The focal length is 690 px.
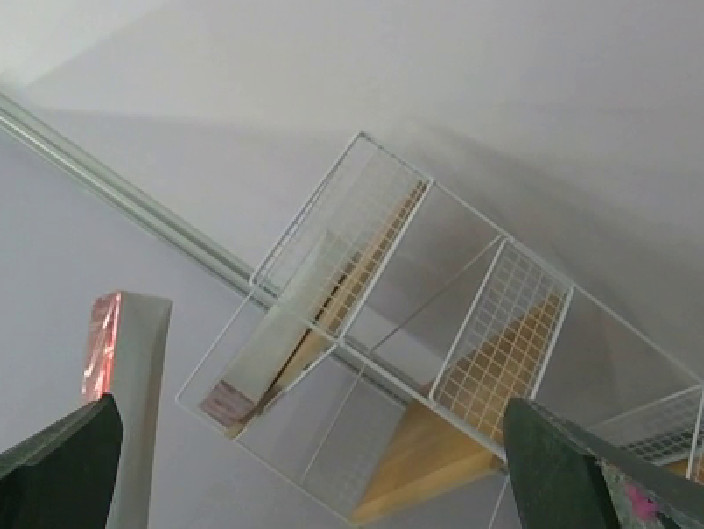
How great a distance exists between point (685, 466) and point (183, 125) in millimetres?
665

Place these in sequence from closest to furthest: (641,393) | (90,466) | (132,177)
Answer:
(90,466)
(641,393)
(132,177)

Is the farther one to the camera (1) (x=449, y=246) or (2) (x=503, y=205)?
(1) (x=449, y=246)

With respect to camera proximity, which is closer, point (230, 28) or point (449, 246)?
point (230, 28)

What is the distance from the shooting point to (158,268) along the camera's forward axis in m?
0.922

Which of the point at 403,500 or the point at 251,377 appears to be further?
the point at 403,500

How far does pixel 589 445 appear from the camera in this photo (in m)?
0.112

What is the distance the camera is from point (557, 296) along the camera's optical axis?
2.124 feet

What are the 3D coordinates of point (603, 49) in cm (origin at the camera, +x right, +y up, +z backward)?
(18.0, 15.3, -51.2)

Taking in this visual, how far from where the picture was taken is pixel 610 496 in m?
0.097

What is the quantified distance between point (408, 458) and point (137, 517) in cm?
33.5

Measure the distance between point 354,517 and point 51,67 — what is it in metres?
0.648

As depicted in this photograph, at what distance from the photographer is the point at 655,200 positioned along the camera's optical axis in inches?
22.82

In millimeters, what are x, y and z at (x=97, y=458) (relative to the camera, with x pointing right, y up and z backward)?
(-49, -38, -128)

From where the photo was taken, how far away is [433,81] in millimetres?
600

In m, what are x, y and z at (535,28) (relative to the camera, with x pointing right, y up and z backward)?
(0.135, 0.173, -0.525)

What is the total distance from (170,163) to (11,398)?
344mm

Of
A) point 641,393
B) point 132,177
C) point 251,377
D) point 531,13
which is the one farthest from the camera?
point 132,177

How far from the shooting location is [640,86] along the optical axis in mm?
519

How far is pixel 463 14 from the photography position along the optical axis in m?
0.544

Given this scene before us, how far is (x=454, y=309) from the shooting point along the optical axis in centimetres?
79.3

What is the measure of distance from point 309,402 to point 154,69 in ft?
1.494

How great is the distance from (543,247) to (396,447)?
0.898 ft
